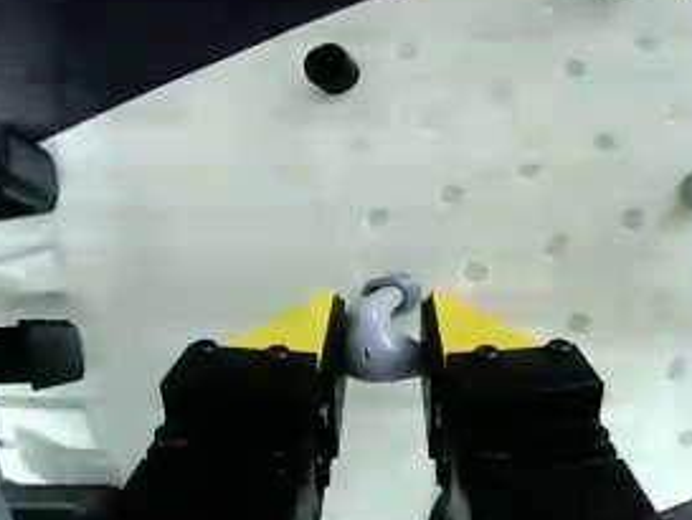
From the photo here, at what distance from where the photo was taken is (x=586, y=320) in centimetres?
12.0

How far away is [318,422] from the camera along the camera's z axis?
85 millimetres

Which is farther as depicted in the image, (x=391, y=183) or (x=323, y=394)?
(x=391, y=183)

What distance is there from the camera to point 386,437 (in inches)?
5.41

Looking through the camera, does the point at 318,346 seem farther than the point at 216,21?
No

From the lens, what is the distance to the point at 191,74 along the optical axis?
0.515 feet

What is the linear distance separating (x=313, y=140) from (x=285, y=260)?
0.03m

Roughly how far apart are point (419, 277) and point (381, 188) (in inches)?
0.97

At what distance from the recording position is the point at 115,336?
6.62 inches

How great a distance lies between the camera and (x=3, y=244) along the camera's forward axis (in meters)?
0.19

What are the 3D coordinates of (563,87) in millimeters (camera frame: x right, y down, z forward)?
(54, -41, 119)

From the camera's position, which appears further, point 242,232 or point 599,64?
point 242,232

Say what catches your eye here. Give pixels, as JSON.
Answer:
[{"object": "earbud", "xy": [384, 331]}]

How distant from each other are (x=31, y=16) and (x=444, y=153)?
0.671 ft

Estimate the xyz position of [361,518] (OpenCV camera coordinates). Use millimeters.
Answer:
(2, 75, 141)

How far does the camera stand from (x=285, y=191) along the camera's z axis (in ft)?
0.48

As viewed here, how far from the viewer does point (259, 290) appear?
14.9cm
